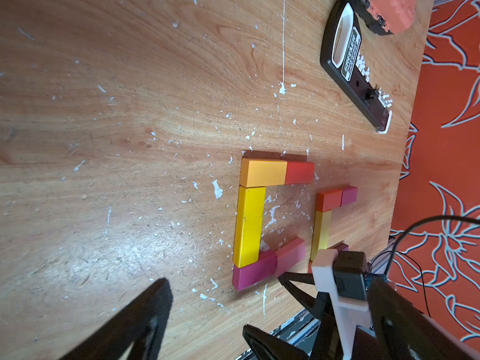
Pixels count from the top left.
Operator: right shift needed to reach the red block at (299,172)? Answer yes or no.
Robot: Yes.
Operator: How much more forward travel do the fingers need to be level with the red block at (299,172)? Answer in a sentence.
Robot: Moving straight along its axis, the tool tip reaches the level of the red block at (299,172) after 18.8 cm.
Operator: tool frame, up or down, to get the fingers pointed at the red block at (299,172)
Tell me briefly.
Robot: It's down.
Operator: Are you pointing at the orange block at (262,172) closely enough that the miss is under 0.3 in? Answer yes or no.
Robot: No.
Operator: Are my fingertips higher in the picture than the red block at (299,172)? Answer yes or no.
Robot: No.
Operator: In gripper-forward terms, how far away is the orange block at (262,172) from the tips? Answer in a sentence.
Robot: The axial distance from the jaws to the orange block at (262,172) is 14.8 cm.
